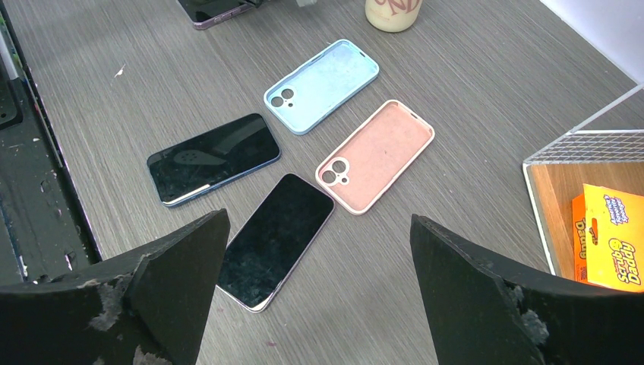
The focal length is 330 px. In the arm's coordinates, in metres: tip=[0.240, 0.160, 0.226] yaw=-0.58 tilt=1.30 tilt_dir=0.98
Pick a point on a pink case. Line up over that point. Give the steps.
Pink case: pixel (383, 146)
Going straight down, the gripper lands at: (311, 281)
Gap right in the image ~ 0.084 m
Gap up in the image ~ 0.159 m
Image right, in the arm's axes = (cos(yaw), sin(yaw)) = (cos(-0.58), sin(-0.58)) = (0.836, -0.548)
Image up, in the arm's axes = (-sin(yaw), cos(yaw)) = (0.548, 0.836)
Move = gap right * image right + gap up * image up = 0.084 * (0.836, -0.548) + 0.159 * (0.548, 0.836) = (0.157, 0.087) m
Goal = tip + move = (0.240, 0.160) + (0.157, 0.087) = (0.397, 0.247) m
Distance to move = sqrt(0.157**2 + 0.087**2) = 0.179 m
Already lined up (within 0.02 m)? 0.179 >= 0.02, so no
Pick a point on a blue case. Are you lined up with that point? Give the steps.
Blue case: pixel (334, 75)
Going straight down, the gripper lands at: (311, 281)
Gap right in the image ~ 0.025 m
Gap up in the image ~ 0.264 m
Image right, in the arm's axes = (cos(yaw), sin(yaw)) = (cos(-0.58), sin(-0.58)) = (0.836, -0.548)
Image up, in the arm's axes = (-sin(yaw), cos(yaw)) = (0.548, 0.836)
Move = gap right * image right + gap up * image up = 0.025 * (0.836, -0.548) + 0.264 * (0.548, 0.836) = (0.166, 0.207) m
Goal = tip + move = (0.240, 0.160) + (0.166, 0.207) = (0.406, 0.367) m
Distance to move = sqrt(0.166**2 + 0.207**2) = 0.265 m
Lined up (within 0.02 m)? 0.265 >= 0.02, so no
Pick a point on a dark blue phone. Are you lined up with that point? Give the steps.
Dark blue phone: pixel (233, 150)
Going straight down, the gripper lands at: (311, 281)
Gap right in the image ~ -0.096 m
Gap up in the image ~ 0.149 m
Image right, in the arm's axes = (cos(yaw), sin(yaw)) = (cos(-0.58), sin(-0.58)) = (0.836, -0.548)
Image up, in the arm's axes = (-sin(yaw), cos(yaw)) = (0.548, 0.836)
Move = gap right * image right + gap up * image up = -0.096 * (0.836, -0.548) + 0.149 * (0.548, 0.836) = (0.001, 0.177) m
Goal = tip + move = (0.240, 0.160) + (0.001, 0.177) = (0.241, 0.337) m
Distance to move = sqrt(0.001**2 + 0.177**2) = 0.177 m
Lined up (within 0.02 m)? 0.177 >= 0.02, so no
